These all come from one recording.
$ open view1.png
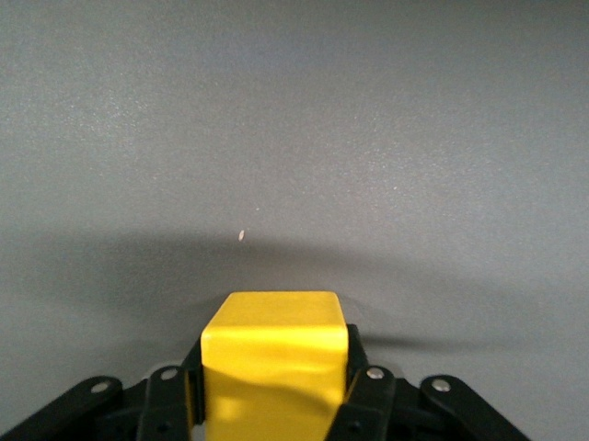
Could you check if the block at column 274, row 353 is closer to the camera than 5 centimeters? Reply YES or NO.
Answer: NO
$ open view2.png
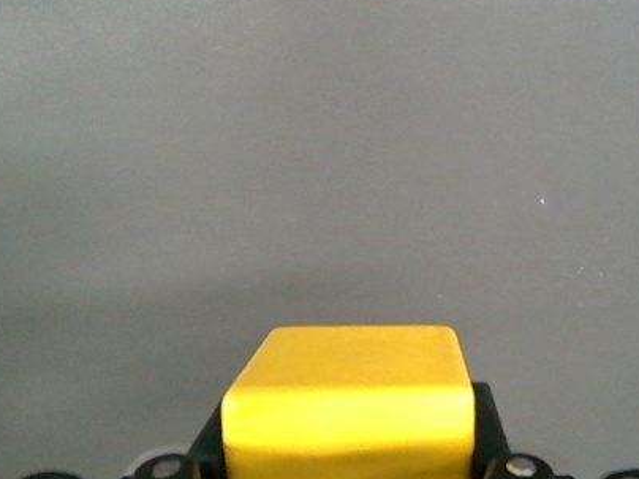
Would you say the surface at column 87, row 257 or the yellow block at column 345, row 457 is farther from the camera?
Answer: surface at column 87, row 257
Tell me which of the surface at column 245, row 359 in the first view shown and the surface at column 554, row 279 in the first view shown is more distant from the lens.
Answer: surface at column 554, row 279 in the first view shown
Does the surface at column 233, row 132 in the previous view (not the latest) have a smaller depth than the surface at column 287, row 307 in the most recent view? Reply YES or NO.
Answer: YES
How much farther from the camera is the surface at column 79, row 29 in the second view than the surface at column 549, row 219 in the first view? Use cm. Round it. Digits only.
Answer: 37
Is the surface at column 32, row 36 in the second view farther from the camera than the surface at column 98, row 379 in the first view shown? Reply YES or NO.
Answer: YES
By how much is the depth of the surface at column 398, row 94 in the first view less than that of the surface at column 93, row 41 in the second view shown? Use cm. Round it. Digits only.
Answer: 37
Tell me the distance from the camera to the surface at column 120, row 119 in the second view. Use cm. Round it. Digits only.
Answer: 55
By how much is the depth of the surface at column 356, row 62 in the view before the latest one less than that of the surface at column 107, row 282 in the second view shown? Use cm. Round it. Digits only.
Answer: 43
